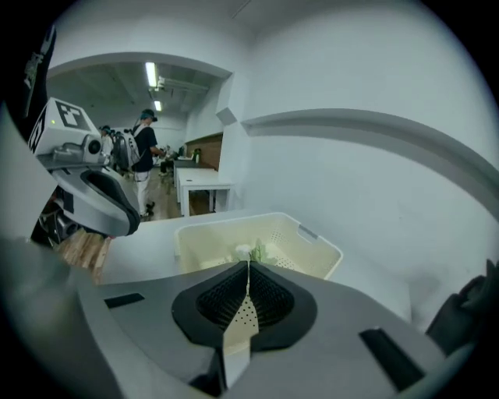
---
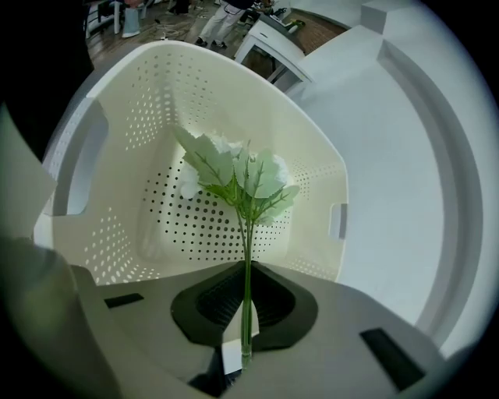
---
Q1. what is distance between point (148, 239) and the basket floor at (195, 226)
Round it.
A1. approximately 3 inches

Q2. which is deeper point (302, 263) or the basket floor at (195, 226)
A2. point (302, 263)

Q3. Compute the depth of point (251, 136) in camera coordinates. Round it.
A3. approximately 7 inches

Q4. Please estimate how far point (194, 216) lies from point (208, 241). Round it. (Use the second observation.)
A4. approximately 2 inches

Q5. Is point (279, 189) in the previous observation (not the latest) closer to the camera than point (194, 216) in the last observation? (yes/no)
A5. no

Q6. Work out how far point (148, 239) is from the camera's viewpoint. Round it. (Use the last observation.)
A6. approximately 6 inches

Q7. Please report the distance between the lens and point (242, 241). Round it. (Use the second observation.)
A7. approximately 9 inches

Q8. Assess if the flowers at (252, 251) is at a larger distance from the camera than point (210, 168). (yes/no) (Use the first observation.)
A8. no

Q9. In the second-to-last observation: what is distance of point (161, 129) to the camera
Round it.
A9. approximately 149 inches

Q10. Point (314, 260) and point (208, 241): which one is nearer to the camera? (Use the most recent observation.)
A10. point (208, 241)

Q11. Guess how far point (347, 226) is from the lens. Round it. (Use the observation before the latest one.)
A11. approximately 25 inches

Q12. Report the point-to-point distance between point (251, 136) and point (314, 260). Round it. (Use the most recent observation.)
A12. approximately 11 inches

